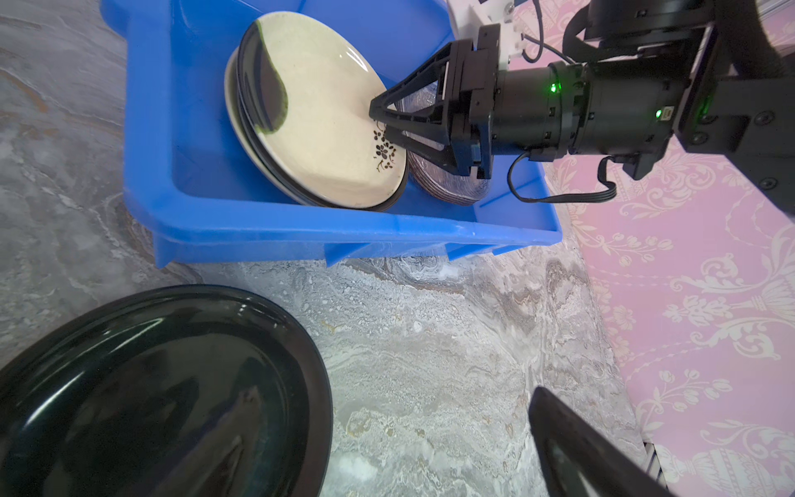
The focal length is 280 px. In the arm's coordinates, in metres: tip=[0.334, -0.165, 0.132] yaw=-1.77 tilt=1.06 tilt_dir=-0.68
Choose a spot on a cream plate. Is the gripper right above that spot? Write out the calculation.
Cream plate: at (319, 133)
Spot straight below the gripper: (281, 391)
Error right in the image ≈ -0.005 m (as if seen from straight overhead; perspective puts the point's pixel right of the landing spot)
Error up in the image ≈ 0.177 m
Image right, in the arm's axes = (cos(yaw), sin(yaw)) = (cos(-1.77), sin(-1.77)) = (-0.198, -0.980)
Image up, in the arm's axes = (-sin(yaw), cos(yaw)) = (0.980, -0.198)
Move = error right * image right + error up * image up = -0.005 * (-0.198, -0.980) + 0.177 * (0.980, -0.198) = (0.174, -0.030) m
Goal = tip + move = (0.334, -0.165) + (0.174, -0.030) = (0.508, -0.195) m
Distance to move = sqrt(0.174^2 + (-0.030)^2) = 0.177 m
Lined up (within 0.02 m)? 0.177 >= 0.02, so no
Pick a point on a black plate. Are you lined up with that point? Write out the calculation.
Black plate: at (172, 396)
Spot straight below the gripper: (281, 391)
Error right in the image ≈ -0.055 m
Error up in the image ≈ -0.001 m
Image right, in the arm's axes = (cos(yaw), sin(yaw)) = (cos(-1.77), sin(-1.77)) = (-0.198, -0.980)
Image up, in the arm's axes = (-sin(yaw), cos(yaw)) = (0.980, -0.198)
Move = error right * image right + error up * image up = -0.055 * (-0.198, -0.980) + (-0.001) * (0.980, -0.198) = (0.010, 0.054) m
Goal = tip + move = (0.334, -0.165) + (0.010, 0.054) = (0.344, -0.111) m
Distance to move = sqrt(0.010^2 + 0.054^2) = 0.055 m
Lined up (within 0.02 m)? 0.055 >= 0.02, so no
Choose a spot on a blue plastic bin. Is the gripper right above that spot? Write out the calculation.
Blue plastic bin: at (216, 214)
Spot straight below the gripper: (281, 391)
Error right in the image ≈ -0.062 m
Error up in the image ≈ 0.055 m
Image right, in the arm's axes = (cos(yaw), sin(yaw)) = (cos(-1.77), sin(-1.77)) = (-0.198, -0.980)
Image up, in the arm's axes = (-sin(yaw), cos(yaw)) = (0.980, -0.198)
Move = error right * image right + error up * image up = -0.062 * (-0.198, -0.980) + 0.055 * (0.980, -0.198) = (0.066, 0.050) m
Goal = tip + move = (0.334, -0.165) + (0.066, 0.050) = (0.400, -0.115) m
Distance to move = sqrt(0.066^2 + 0.050^2) = 0.083 m
Lined up (within 0.02 m)? 0.083 >= 0.02, so no
